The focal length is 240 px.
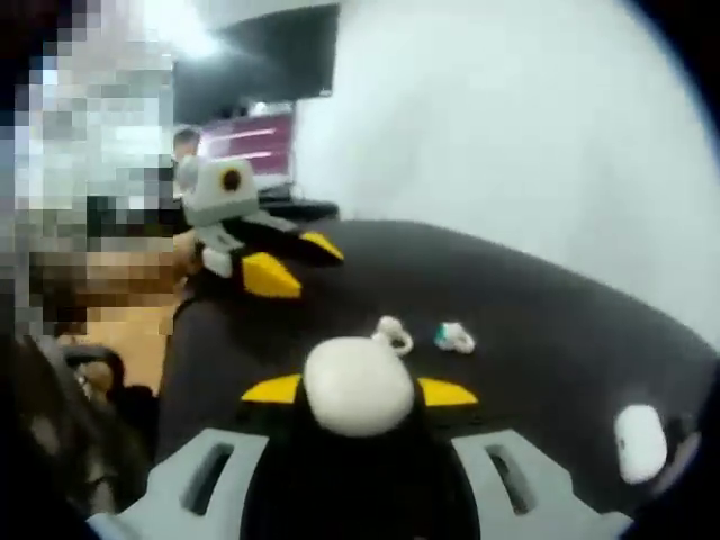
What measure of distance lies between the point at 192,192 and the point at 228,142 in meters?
0.60

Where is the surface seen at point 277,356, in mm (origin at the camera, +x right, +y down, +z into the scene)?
(-53, 54, 140)

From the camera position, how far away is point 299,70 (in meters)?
0.47

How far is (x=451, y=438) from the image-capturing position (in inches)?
2.29

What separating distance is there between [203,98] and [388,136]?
74.2 centimetres

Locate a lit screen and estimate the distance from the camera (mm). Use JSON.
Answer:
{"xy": [253, 141], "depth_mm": 603}

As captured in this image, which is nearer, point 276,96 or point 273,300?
point 273,300

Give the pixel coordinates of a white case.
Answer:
(641,441)

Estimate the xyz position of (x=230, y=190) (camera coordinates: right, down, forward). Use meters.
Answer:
(-0.126, -0.079, 0.198)

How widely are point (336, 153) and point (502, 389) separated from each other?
136.7cm

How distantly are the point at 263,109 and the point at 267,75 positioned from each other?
0.12 m

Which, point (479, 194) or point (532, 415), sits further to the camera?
point (479, 194)

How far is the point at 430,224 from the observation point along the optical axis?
2.574 feet

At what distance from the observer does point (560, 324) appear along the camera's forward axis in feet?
0.58

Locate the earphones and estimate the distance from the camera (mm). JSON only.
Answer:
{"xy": [453, 336], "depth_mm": 151}

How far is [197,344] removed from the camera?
0.14 meters

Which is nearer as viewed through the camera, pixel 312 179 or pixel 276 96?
pixel 276 96

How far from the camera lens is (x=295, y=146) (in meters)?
0.62

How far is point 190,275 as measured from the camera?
0.25 metres

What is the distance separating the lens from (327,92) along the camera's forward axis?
49.9 cm
